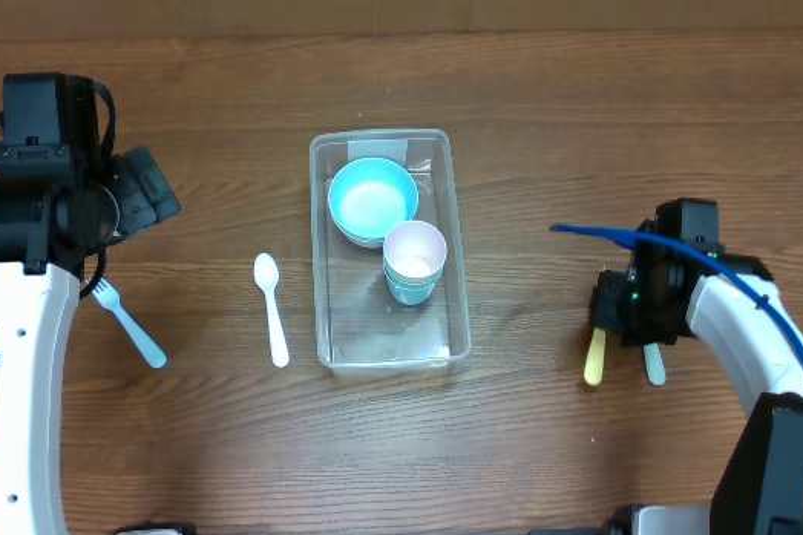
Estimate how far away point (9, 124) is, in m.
0.472
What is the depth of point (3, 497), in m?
0.383
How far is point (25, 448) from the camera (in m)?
0.393
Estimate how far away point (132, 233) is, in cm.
60.9
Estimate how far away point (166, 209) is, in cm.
63.2
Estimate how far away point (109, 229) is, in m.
0.551
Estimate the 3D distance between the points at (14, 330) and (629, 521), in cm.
58.9
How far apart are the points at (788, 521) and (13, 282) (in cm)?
50.1
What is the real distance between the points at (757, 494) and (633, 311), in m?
0.339
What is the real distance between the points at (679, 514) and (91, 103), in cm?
58.2
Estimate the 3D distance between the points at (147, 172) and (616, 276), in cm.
52.4
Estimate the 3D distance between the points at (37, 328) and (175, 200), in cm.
24.5
